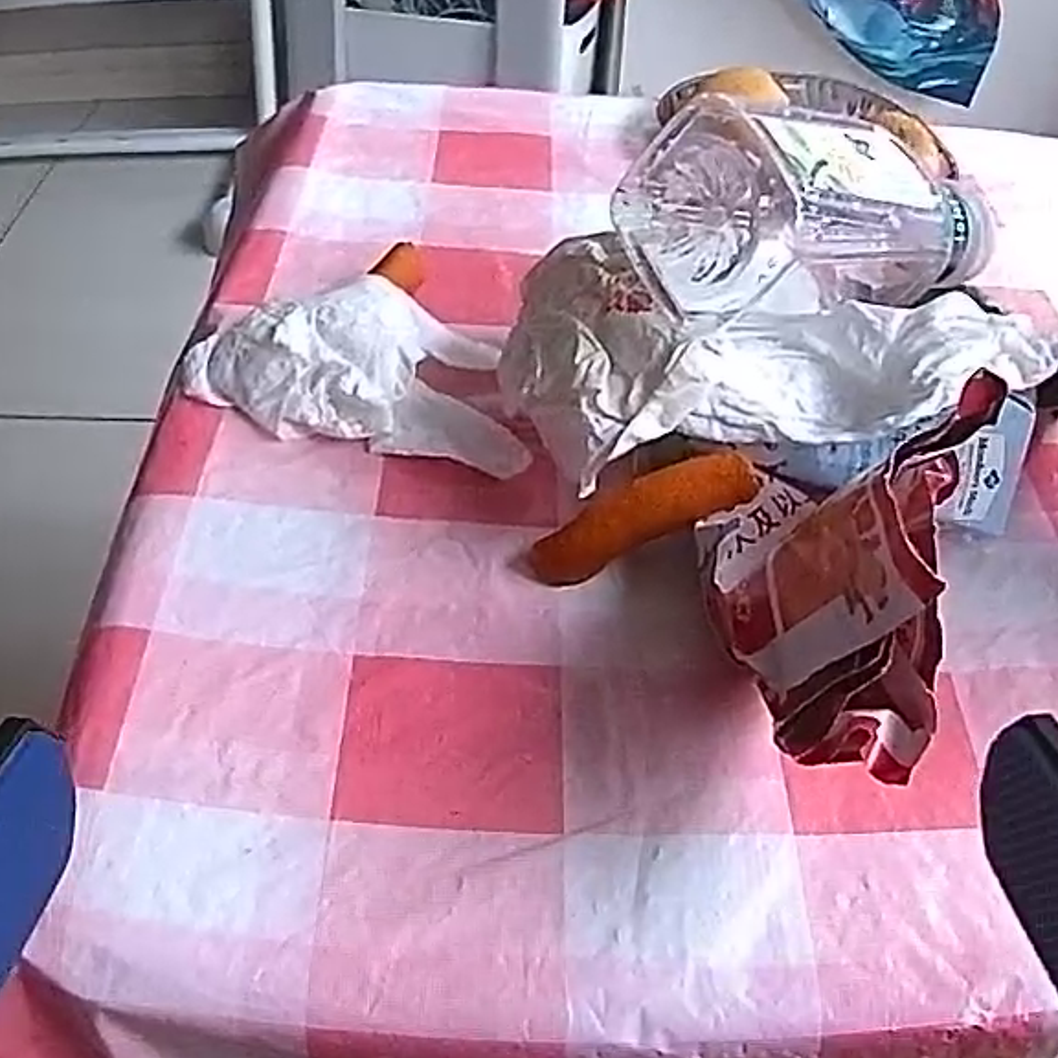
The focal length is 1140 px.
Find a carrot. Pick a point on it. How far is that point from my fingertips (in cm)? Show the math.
Where the fingertips would meet: pixel (519, 708), depth: about 13.1 cm
Carrot: pixel (667, 498), depth: about 32.0 cm
Ahead = object depth - fingertip depth = 32.0 - 13.1 = 18.9 cm
Right of the fingertips: about 4.2 cm
Down from the fingertips: about -1.0 cm
Total distance = sqrt(ahead^2 + right^2 + down^2) = sqrt(18.9^2 + 4.2^2 + (-1.0)^2) = 19.4 cm
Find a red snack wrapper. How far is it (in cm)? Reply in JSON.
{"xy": [820, 590], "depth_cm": 24.9}
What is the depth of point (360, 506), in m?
0.35
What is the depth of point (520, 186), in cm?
52.1
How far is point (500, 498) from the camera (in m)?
0.36
